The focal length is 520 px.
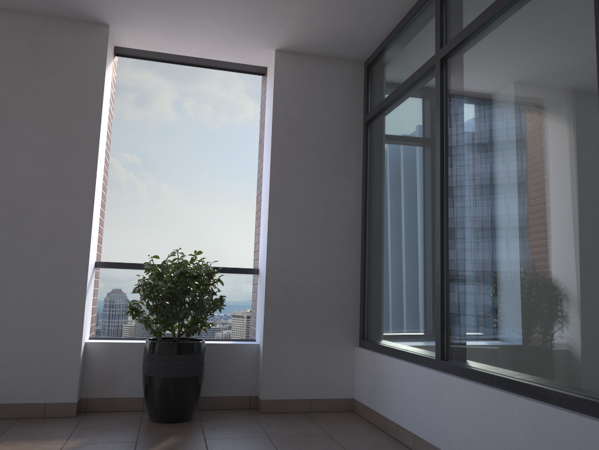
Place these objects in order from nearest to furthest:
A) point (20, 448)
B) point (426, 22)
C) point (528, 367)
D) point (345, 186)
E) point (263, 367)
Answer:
point (528, 367) < point (20, 448) < point (426, 22) < point (263, 367) < point (345, 186)

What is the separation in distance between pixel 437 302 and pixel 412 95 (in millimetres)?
1453

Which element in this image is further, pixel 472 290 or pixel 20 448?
pixel 20 448

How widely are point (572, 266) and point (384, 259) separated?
1.87 m

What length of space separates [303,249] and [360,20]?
178cm

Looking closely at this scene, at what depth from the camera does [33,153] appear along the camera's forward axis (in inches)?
148

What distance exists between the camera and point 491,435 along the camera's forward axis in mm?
2376

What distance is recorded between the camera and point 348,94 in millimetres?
4414

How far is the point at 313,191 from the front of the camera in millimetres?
4236

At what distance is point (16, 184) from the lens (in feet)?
12.1

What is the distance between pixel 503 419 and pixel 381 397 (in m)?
1.39

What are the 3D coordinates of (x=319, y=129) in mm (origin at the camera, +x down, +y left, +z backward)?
(-790, -163, -4312)

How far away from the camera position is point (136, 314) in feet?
11.9

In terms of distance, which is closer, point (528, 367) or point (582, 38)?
point (582, 38)

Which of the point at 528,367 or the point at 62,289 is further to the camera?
the point at 62,289

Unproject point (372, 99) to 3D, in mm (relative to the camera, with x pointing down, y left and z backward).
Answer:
(-1035, -609, -4300)

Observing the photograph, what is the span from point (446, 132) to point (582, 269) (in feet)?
4.34

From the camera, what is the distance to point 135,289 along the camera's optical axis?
3.54 m

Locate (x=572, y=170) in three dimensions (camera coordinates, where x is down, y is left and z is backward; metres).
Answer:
(-0.22, -1.09, -2.08)

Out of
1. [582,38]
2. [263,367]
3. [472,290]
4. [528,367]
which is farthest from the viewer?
[263,367]

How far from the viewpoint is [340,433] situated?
344 centimetres

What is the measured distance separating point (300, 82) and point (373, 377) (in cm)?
241

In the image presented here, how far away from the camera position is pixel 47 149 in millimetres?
3780
